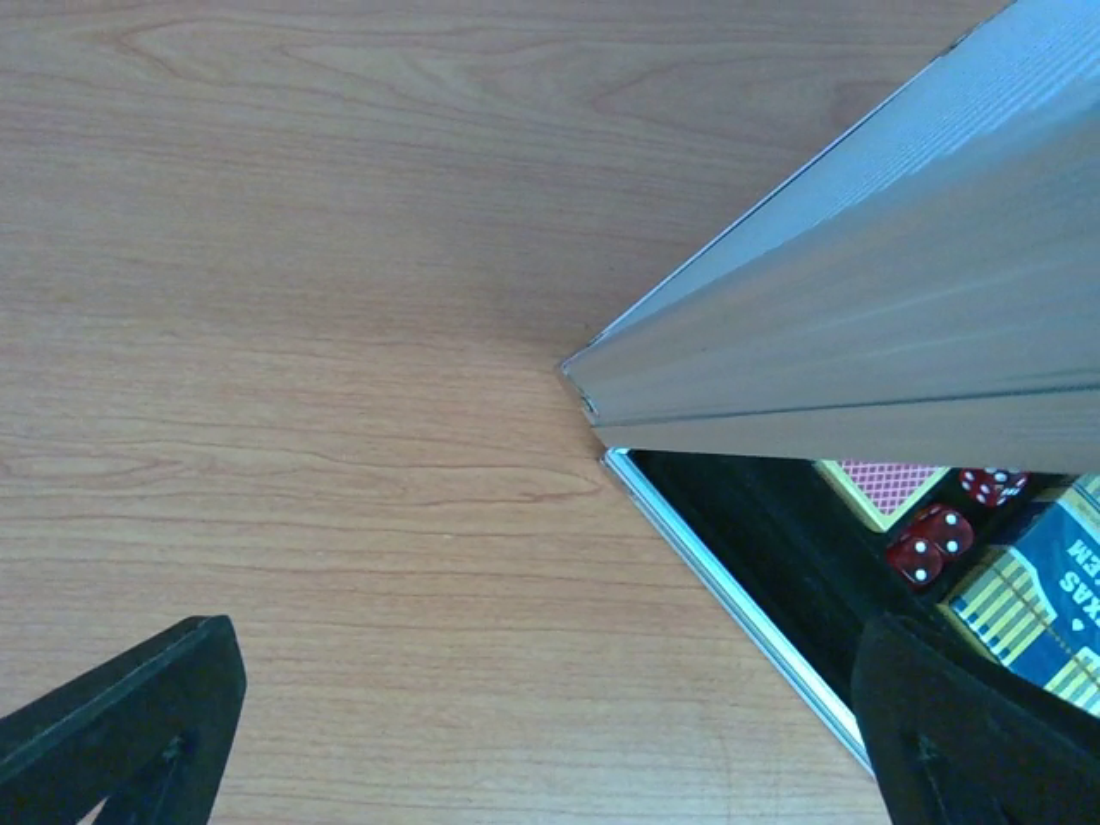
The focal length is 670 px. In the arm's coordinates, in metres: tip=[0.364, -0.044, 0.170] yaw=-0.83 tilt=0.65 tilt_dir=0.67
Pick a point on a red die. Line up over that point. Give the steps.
Red die: pixel (990, 485)
Where the gripper would land: (524, 600)
Gap right in the image ≈ 0.169 m
Gap up in the image ≈ 0.042 m
Image right, in the arm's axes = (cos(yaw), sin(yaw)) = (cos(-0.83), sin(-0.83)) = (0.675, -0.738)
Image up, in the arm's axes = (-sin(yaw), cos(yaw)) = (0.738, 0.675)
Move = gap right * image right + gap up * image up = 0.169 * (0.675, -0.738) + 0.042 * (0.738, 0.675) = (0.145, -0.096) m
Goal = tip + move = (0.364, -0.044) + (0.145, -0.096) = (0.509, -0.140) m
Length of the move = sqrt(0.145^2 + (-0.096)^2) = 0.174 m
Lined up already (within 0.02 m)? 0.174 >= 0.02, so no
